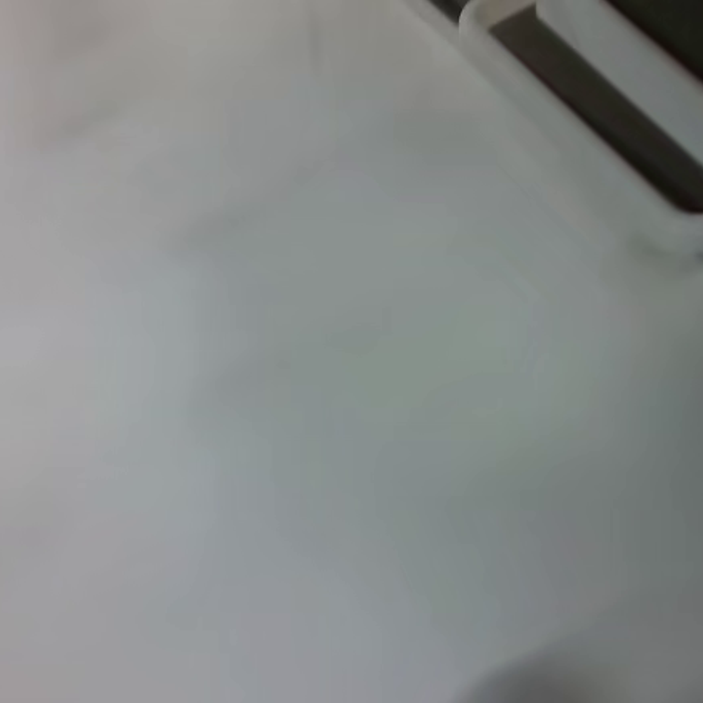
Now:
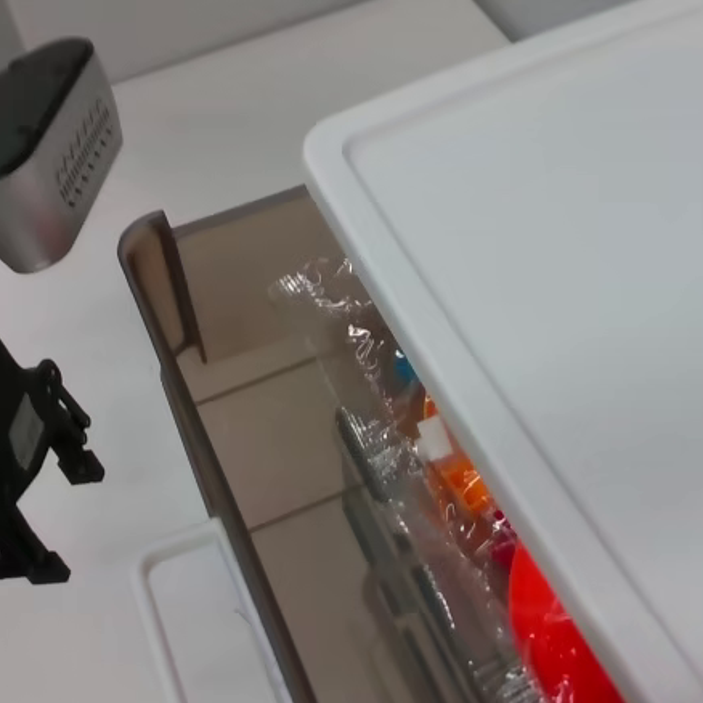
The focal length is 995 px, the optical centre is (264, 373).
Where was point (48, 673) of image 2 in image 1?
[7, 288]
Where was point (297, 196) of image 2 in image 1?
out of view
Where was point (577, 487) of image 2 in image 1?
out of view
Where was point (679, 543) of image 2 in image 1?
out of view
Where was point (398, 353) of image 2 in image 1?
out of view
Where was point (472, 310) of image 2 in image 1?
out of view
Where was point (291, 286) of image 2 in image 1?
out of view
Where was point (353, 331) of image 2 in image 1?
out of view
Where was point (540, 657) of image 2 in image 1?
out of view
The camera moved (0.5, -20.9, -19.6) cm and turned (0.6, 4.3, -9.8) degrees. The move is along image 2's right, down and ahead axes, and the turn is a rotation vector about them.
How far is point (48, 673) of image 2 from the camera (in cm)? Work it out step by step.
Same point in image 1: (7, 288)
Lens distortion: small
Without the rotation = (7, 288) rotated by (-0.6, -4.3, 9.8) degrees = (-56, 247)
Disparity in y = 247 - 673 = -426 px
Pixels from centre = 247 - 373 = -126 px
Depth = (focal length × move down - pixels from centre × move ahead) / disparity = (995 × (-20.9) - (-126) × (-19.6)) / (-426) = (-20795.5 - 2469.6) / (-426) = -23265.1 / (-426) = 54.6 cm
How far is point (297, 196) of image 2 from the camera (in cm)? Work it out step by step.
Same point in image 1: out of view, so can't triangulate
Depth by eye ≈ 36.1 cm
